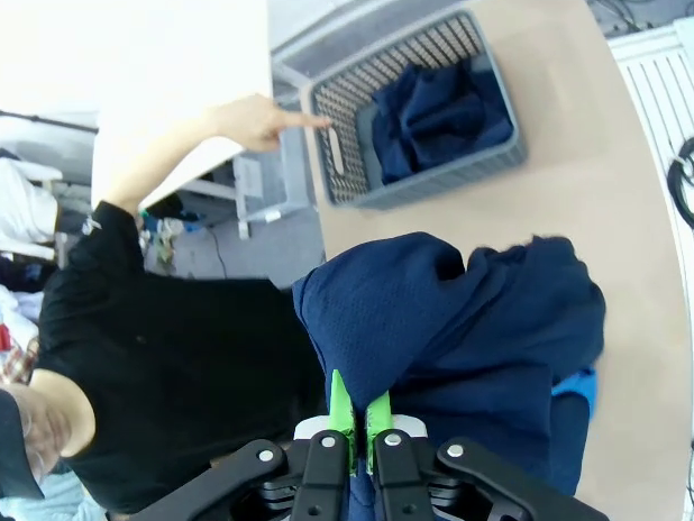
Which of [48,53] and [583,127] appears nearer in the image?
[583,127]

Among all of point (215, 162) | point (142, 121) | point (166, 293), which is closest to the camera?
point (166, 293)

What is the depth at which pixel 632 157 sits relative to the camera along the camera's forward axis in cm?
46.7

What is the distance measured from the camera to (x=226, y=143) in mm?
987

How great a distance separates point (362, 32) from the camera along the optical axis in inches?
71.04

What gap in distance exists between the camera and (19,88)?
5.519 feet

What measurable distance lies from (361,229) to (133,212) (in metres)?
0.403

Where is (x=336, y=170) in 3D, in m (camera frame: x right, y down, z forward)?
(-0.017, -0.148, 0.655)

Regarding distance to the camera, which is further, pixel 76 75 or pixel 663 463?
pixel 76 75

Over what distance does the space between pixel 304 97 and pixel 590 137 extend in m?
0.574

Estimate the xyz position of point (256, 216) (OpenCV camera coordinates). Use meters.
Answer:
(-0.455, -0.224, 2.013)

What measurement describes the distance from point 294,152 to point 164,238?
4.667 ft

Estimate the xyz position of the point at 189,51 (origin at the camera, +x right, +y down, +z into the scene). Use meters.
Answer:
(-0.504, -0.671, 1.118)

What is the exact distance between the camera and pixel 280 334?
2.563 ft

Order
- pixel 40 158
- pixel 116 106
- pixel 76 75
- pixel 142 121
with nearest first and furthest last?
pixel 142 121 < pixel 116 106 < pixel 76 75 < pixel 40 158

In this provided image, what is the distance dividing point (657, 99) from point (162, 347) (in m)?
0.945

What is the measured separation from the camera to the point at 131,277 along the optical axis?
599 millimetres

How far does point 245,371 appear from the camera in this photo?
682 millimetres

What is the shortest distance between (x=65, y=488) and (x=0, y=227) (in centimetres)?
193.7

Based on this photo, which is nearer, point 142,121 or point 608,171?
point 608,171

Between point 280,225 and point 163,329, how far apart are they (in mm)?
1551

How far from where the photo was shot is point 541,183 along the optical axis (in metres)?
0.549

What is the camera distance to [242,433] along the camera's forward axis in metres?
0.640
